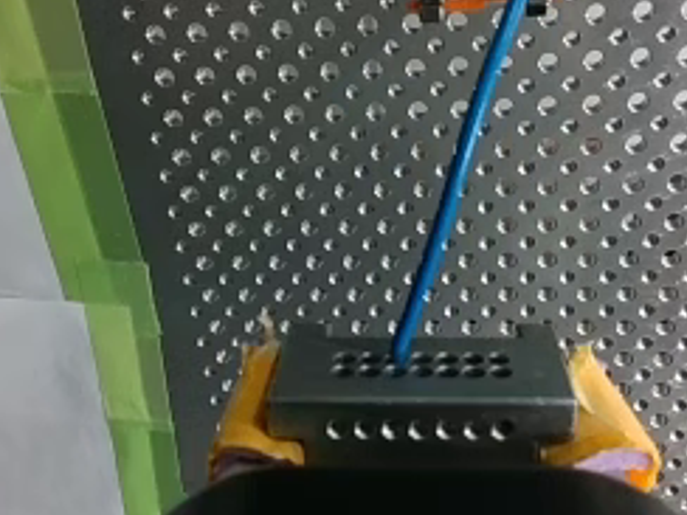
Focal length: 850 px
Is pixel (291, 246) more remote from the camera than pixel (119, 499)? -> Nope
Measure the straight-line distance from pixel (173, 99) to pixel (156, 111). Roughly is fine. -> Estimated: 1 cm.
Pixel (119, 499) to pixel (291, 246), how far? Roughly is fine. -> It's about 23 cm.
So how far away from us is pixel (395, 265) in this picture? Roughly is fine. -> It's 44 cm away.
Range to pixel (156, 111)? Roughly is fine. -> Somewhere near 42 cm.
